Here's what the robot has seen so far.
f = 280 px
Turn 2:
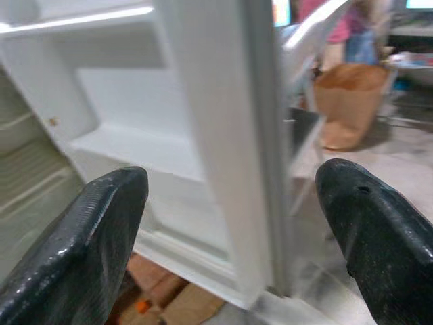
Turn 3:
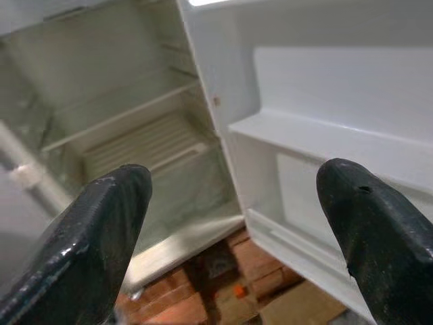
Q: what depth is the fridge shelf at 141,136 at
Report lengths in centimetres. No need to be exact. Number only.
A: 82
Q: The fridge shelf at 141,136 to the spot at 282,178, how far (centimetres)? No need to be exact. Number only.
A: 48
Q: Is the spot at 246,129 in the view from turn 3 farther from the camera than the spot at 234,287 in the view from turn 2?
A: no
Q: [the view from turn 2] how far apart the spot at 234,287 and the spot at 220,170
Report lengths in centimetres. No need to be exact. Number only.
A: 33
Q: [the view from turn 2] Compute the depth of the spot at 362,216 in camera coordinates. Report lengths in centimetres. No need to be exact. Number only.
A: 7
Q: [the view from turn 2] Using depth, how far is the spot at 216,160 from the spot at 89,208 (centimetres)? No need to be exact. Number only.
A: 30
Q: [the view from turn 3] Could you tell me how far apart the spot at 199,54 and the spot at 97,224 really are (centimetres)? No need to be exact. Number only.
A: 37
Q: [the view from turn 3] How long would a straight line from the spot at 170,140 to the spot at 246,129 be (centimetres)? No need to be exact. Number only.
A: 37
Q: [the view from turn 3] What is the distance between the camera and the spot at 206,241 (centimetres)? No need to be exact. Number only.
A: 76
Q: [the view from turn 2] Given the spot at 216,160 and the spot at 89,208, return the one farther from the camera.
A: spot at 216,160
